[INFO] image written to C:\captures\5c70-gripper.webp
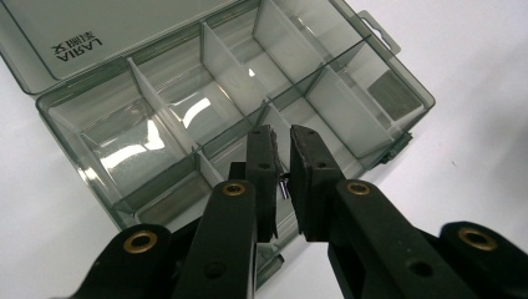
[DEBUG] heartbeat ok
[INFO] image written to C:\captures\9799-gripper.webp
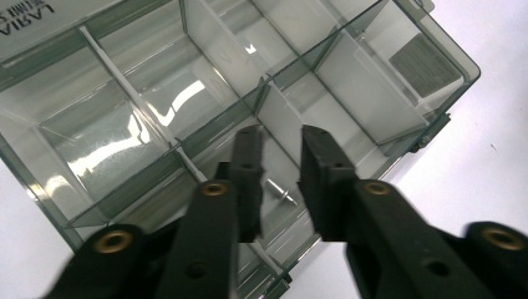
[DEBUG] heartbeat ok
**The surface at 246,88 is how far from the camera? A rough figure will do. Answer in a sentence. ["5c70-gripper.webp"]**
The surface at 246,88 appears at a camera distance of 17 centimeters.

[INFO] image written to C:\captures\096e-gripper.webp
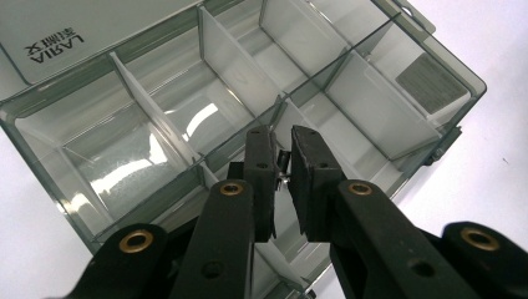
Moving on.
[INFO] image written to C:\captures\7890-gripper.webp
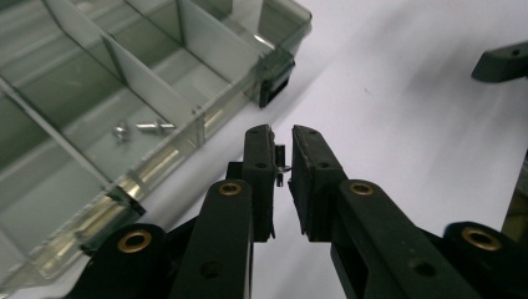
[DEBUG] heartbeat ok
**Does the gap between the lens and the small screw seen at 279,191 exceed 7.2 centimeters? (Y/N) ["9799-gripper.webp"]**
Y

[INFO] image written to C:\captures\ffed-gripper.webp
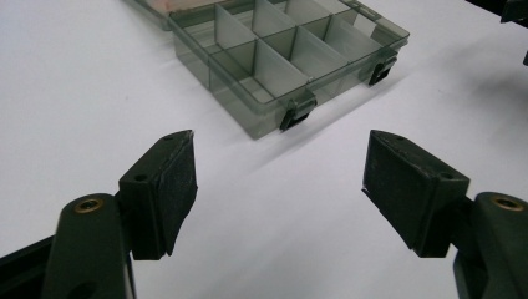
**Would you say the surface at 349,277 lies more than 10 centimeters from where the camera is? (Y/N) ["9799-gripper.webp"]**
Y

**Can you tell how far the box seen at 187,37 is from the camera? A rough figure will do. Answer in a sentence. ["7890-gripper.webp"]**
The distance between the lens and the box seen at 187,37 is 18 centimeters.

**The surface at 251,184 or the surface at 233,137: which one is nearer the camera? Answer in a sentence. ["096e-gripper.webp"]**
Between the surface at 251,184 and the surface at 233,137, the lens is nearest to the surface at 251,184.

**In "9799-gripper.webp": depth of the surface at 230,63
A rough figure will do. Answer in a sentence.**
Along the camera's viewing axis, the surface at 230,63 is 14 centimeters out.

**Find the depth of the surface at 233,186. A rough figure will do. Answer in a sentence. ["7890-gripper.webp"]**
Looking through the camera, the surface at 233,186 is about 7 centimeters away.

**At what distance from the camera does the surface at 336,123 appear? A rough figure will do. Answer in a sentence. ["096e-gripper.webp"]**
Seen from the camera, the surface at 336,123 lies at a depth of 17 centimeters.

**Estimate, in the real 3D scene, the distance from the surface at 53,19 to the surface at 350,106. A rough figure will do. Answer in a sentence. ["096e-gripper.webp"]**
The straight-line distance between the surface at 53,19 and the surface at 350,106 is 18 centimeters.

